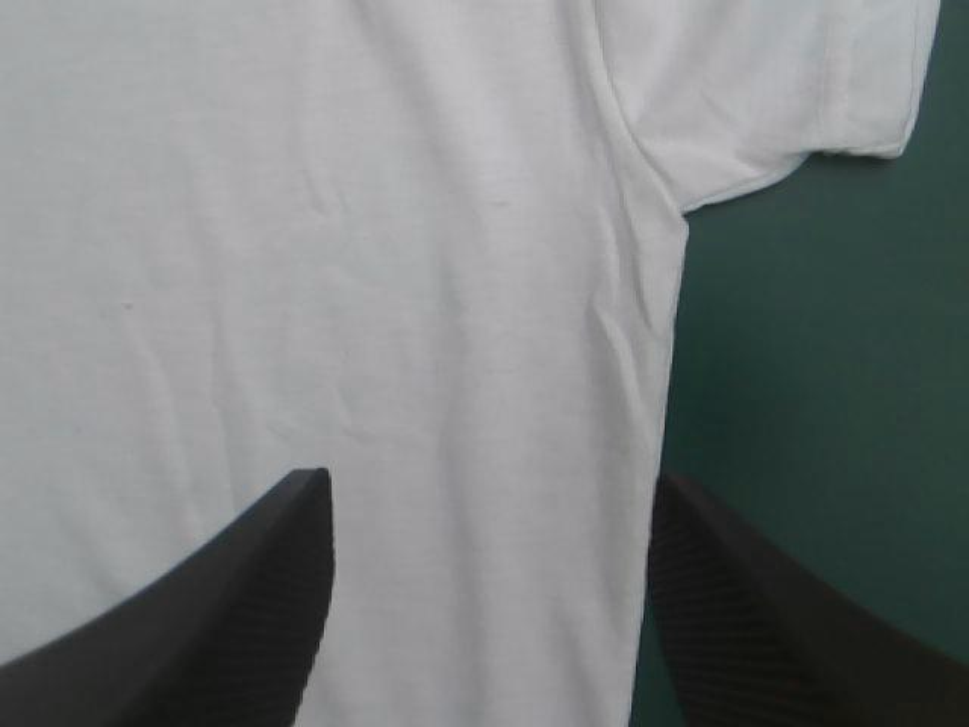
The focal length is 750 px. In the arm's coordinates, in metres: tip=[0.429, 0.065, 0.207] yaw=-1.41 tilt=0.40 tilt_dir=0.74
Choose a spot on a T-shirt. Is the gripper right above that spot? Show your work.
T-shirt: pixel (365, 241)
Going straight down, the gripper lands at: (571, 417)
Gap right in the image ≈ -0.072 m
Gap up in the image ≈ 0.057 m
Image right, in the arm's axes = (cos(yaw), sin(yaw)) = (cos(-1.41), sin(-1.41)) = (0.160, -0.987)
Image up, in the arm's axes = (-sin(yaw), cos(yaw)) = (0.987, 0.160)
Move = gap right × image right + gap up × image up = -0.072 × (0.160, -0.987) + 0.057 × (0.987, 0.160) = (0.045, 0.080) m
Goal = tip + move = (0.429, 0.065) + (0.045, 0.080) = (0.474, 0.145) m
Distance to move = √(0.045² + 0.080²) = 0.092 m
Lined up (within 0.02 m)? 0.092 ≥ 0.02, so no
